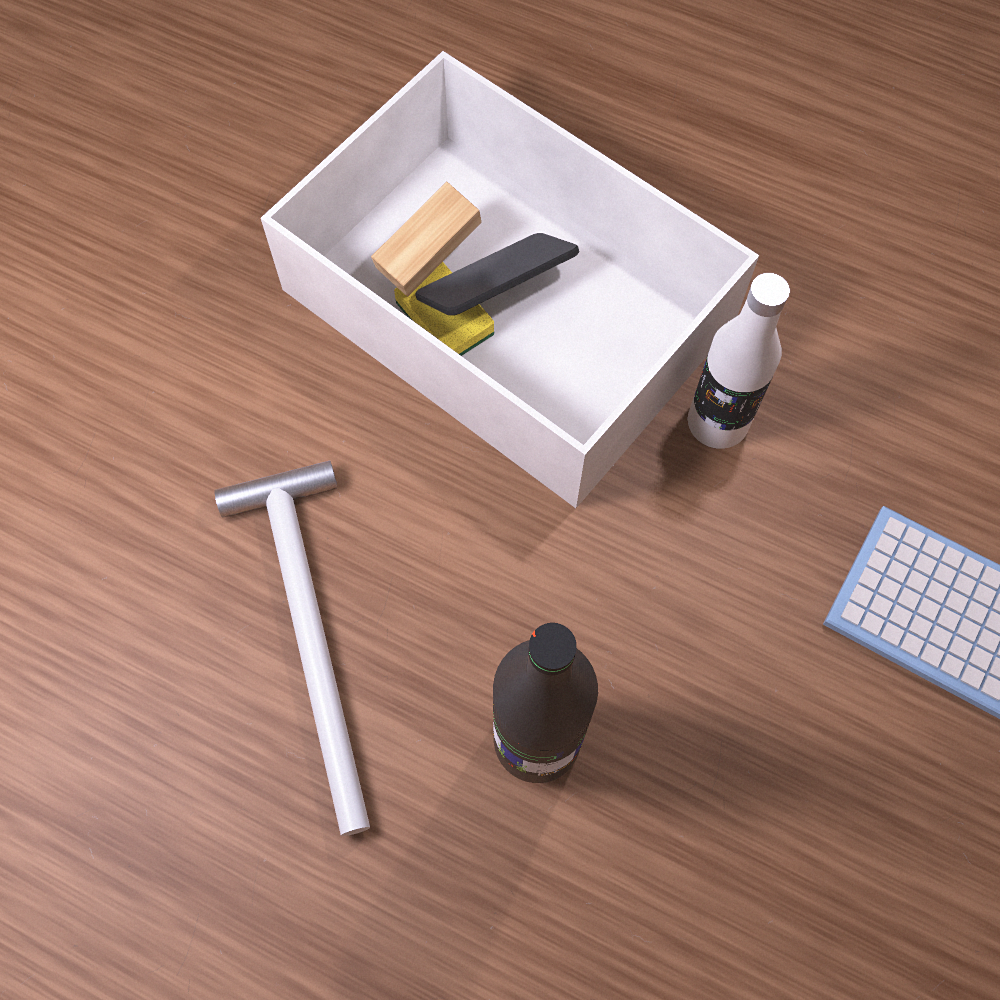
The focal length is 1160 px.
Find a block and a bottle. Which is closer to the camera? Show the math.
Block: pixel (427, 238), depth: about 112.2 cm
Bottle: pixel (543, 704), depth: about 78.9 cm
Comparison: 78.9 < 112.2
Answer: bottle
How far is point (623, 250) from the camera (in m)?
1.188
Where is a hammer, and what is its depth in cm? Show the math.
Location: (307, 623)
Edge pixels: (272, 475), (362, 831)
Size in pixels = sqrt((362 - 272)^2 + (831 - 475)^2) = 367 px
True size: about 33.3 cm
Distance from the camera = focal length * true size / size in pixels = 1160 * 33.3 / 367 = 105.3 cm
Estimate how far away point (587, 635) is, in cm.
104.1
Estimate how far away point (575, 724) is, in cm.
81.5
